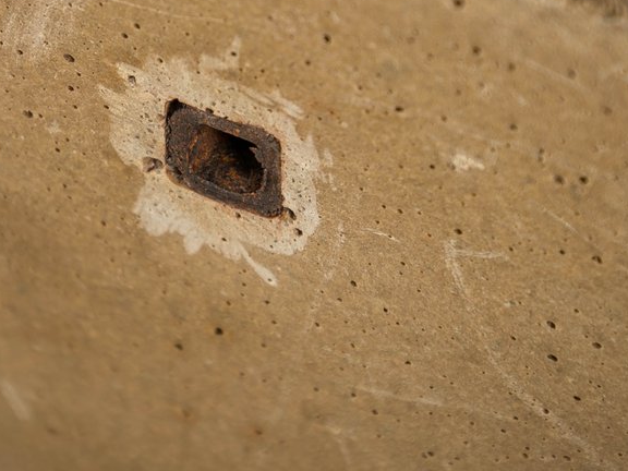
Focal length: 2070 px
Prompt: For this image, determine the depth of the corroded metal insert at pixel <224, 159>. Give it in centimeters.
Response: Depth: 30 centimeters.

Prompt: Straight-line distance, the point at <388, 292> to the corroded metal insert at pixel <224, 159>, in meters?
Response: Close to 0.03 meters.

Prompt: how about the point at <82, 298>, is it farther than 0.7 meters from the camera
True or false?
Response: false

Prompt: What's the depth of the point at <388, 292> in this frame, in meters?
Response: I'd estimate 0.30 meters.

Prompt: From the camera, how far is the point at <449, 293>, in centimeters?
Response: Close to 30 centimeters.

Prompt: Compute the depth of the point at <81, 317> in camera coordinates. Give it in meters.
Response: Depth: 0.34 meters.

